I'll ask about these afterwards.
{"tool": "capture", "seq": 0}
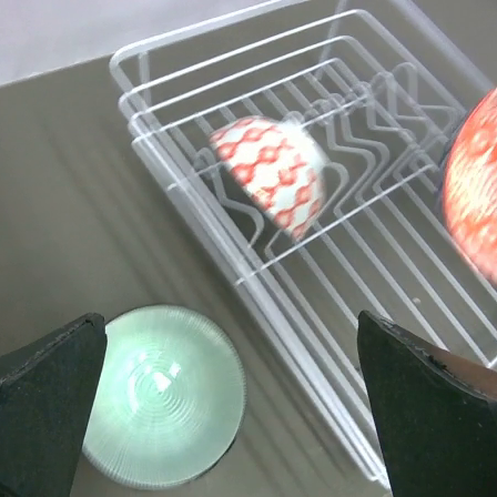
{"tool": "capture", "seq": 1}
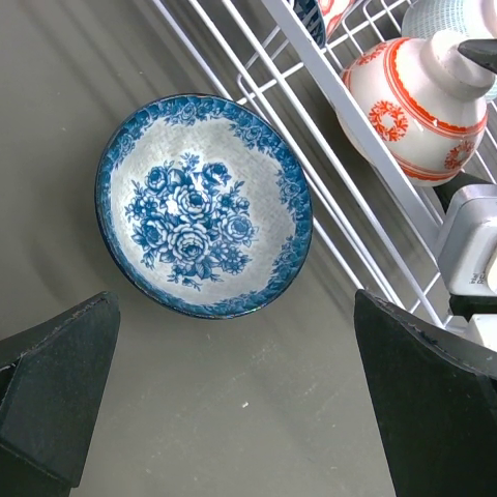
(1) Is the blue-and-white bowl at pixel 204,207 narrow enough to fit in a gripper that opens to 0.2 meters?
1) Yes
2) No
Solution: 1) Yes
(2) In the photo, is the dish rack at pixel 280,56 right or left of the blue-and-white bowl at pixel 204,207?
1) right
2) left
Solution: 1) right
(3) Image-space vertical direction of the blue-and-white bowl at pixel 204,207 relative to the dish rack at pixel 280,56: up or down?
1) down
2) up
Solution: 1) down
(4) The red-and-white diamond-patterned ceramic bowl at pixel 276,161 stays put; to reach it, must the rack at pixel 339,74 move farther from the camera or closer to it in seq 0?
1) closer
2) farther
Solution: 1) closer
